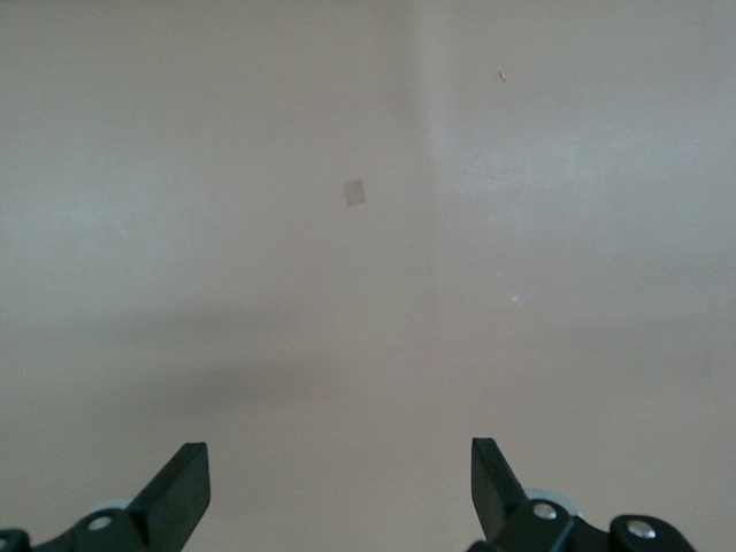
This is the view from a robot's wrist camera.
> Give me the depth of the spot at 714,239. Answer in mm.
567 mm
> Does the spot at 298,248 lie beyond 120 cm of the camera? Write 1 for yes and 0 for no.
0
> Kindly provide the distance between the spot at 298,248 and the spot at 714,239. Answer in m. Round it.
0.53 m
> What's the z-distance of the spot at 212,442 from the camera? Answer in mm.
595 mm
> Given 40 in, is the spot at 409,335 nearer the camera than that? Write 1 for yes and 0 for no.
1
